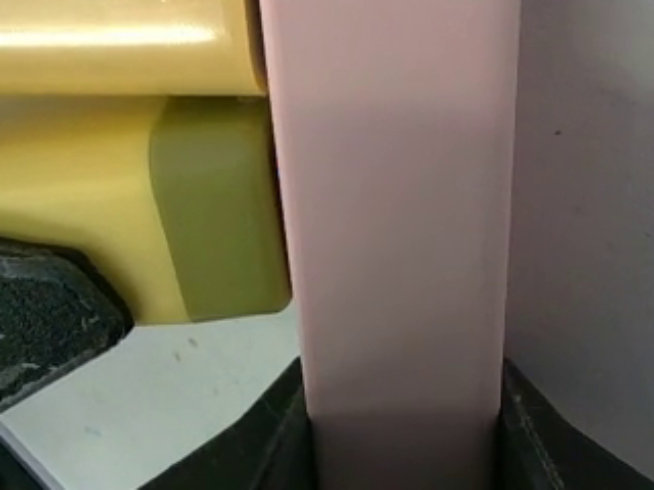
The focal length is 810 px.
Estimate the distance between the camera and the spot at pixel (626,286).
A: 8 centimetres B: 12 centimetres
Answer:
B: 12 centimetres
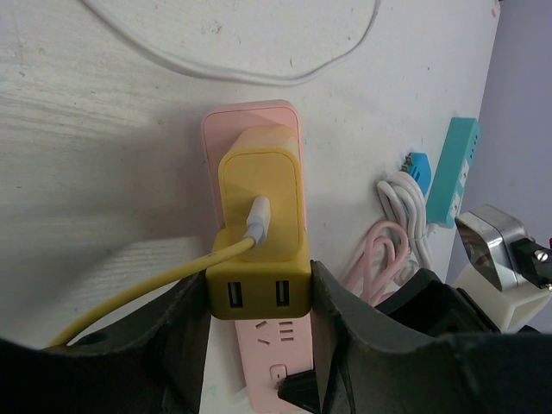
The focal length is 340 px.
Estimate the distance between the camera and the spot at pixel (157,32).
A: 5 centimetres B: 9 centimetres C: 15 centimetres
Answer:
C: 15 centimetres
